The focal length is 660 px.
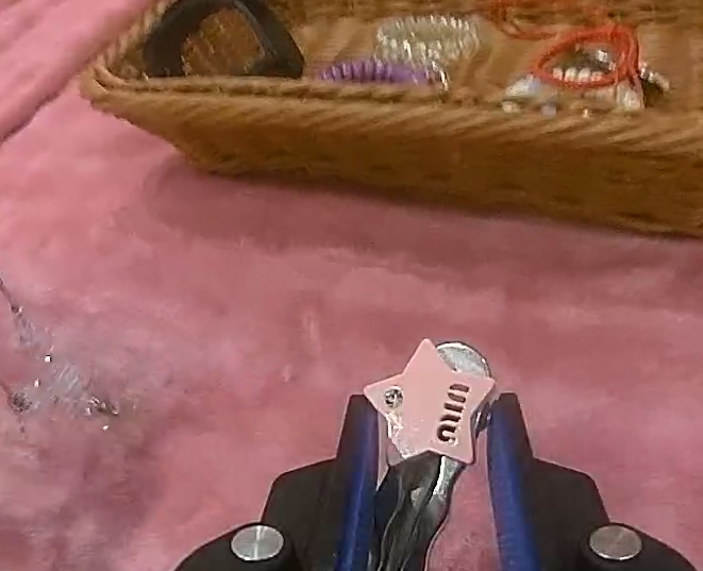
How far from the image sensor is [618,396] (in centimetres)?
16.8

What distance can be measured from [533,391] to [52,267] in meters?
0.204

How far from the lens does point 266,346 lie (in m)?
0.210

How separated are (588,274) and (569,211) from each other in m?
0.024

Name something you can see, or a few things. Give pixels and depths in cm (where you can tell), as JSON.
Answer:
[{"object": "purple coil tie", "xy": [380, 71]}, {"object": "wicker basket", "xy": [491, 151]}, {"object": "black headband", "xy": [220, 29]}, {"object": "bracelet", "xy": [29, 353]}, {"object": "pink star hair clip", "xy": [433, 412], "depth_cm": 11.7}]

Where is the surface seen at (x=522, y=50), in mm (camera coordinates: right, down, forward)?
(76, -106, 276)

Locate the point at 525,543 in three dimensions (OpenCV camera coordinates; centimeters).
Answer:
(2.3, 3.5, 8.1)

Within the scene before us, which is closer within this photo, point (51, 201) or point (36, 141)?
point (51, 201)

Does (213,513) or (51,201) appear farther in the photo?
(51,201)

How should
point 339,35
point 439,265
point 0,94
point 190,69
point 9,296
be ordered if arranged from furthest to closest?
1. point 0,94
2. point 339,35
3. point 190,69
4. point 9,296
5. point 439,265

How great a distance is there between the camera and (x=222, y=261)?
0.794ft

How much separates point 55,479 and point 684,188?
216 mm

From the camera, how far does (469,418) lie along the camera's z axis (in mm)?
114

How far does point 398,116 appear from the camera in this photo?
18.3 centimetres

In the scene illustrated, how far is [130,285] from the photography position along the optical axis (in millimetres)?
245

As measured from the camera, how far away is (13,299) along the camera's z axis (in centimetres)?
25.6

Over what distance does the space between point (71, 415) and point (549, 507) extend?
17.5 centimetres

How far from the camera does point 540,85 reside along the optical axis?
23.1 cm
